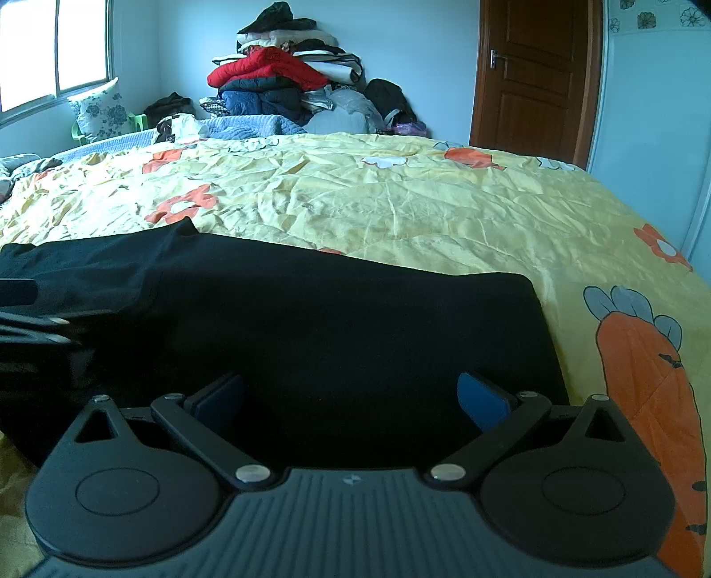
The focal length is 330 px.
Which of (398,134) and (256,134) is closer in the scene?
(256,134)

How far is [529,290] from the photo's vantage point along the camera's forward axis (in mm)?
182

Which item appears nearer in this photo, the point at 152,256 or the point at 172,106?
the point at 152,256

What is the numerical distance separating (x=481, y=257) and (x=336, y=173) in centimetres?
23.6

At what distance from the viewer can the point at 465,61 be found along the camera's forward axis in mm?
1737

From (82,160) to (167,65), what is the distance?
2.351m

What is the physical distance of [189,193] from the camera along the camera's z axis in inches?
14.41

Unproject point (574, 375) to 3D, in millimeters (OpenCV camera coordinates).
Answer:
(120, 41, 146)

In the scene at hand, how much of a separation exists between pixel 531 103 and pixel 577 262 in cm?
227.4

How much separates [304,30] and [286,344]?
2266mm

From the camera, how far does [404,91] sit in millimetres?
1955

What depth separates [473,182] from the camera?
1.232ft

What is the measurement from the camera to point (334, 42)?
1.777 meters

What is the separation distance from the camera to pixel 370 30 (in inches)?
68.02

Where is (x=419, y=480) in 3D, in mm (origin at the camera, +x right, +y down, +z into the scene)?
(13, 34, 55)

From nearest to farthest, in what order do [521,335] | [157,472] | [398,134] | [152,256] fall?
[157,472], [521,335], [152,256], [398,134]

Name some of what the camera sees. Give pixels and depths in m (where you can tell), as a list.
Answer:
- red jacket [267, 67]: 1.393 m
- brown door [533, 76]: 1.636 m
- green chair [141, 120]: 1.679 m
- window [53, 49]

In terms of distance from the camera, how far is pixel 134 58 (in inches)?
68.64
